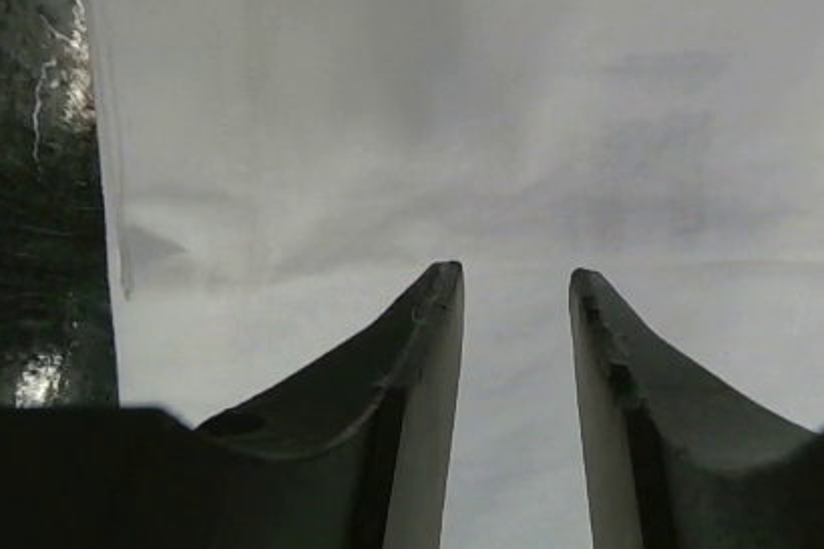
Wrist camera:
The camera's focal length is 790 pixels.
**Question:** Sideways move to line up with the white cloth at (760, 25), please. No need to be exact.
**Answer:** right by 5 cm

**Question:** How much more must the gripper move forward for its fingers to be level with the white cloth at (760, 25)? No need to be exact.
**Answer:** 6 cm

